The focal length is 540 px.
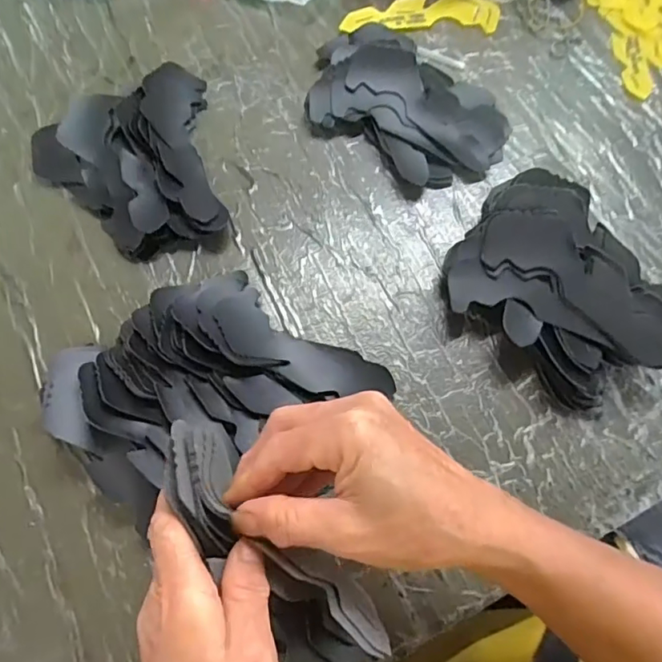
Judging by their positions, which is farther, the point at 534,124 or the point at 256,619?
the point at 534,124

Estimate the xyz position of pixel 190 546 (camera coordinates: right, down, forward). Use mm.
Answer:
(-64, 98, 247)

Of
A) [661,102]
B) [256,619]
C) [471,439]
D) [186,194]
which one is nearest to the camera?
[256,619]

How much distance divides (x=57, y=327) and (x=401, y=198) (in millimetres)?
291

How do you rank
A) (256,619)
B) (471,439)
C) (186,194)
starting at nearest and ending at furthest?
(256,619) → (471,439) → (186,194)

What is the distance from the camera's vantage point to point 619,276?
37.1 cm

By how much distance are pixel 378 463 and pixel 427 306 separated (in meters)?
0.209

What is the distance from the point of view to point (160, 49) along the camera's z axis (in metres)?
0.498

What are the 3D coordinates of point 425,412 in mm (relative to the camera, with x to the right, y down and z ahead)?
(69, 59, 393)

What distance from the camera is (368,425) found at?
0.787ft

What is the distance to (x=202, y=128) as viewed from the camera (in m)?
0.473

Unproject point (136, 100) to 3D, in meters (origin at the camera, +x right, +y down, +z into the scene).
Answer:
(-0.160, -0.189, 0.445)

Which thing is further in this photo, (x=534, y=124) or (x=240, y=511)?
(x=534, y=124)

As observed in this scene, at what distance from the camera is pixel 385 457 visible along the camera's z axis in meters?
0.234

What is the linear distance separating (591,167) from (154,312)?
374mm

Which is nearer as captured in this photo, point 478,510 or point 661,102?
point 478,510

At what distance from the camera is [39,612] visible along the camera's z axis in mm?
349

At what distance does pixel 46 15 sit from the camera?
1.667 feet

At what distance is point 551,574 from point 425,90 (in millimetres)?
381

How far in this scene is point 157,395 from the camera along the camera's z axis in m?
0.360

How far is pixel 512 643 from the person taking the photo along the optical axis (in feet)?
1.196

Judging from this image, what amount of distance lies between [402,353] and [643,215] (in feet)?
0.754

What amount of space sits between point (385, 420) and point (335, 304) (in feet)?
0.614
